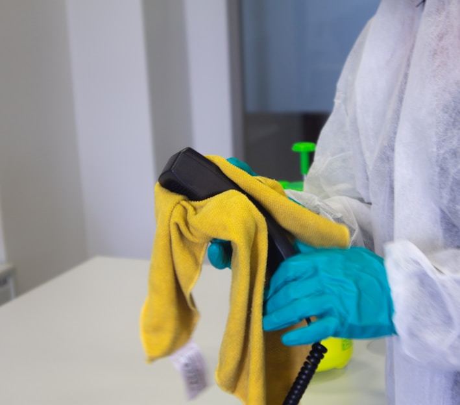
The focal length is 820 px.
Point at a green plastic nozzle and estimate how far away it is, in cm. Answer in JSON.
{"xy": [304, 154], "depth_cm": 133.1}
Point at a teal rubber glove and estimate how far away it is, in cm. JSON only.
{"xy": [329, 296], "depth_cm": 88.5}
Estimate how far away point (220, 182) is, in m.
0.90
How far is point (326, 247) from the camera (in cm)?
92.0
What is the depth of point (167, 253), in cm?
87.2
